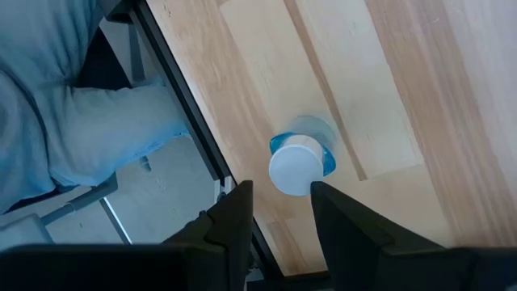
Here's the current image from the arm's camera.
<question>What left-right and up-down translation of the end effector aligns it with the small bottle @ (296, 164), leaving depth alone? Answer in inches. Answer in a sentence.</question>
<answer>To center the small bottle @ (296, 164) on the tool axis, the gripper moves 0.3 inches right and 0.2 inches up.</answer>
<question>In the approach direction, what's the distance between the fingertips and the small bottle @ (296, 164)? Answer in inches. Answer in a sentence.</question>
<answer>Measured along the approach axis, the fingertips are short of the small bottle @ (296, 164) by 0.6 inches.</answer>
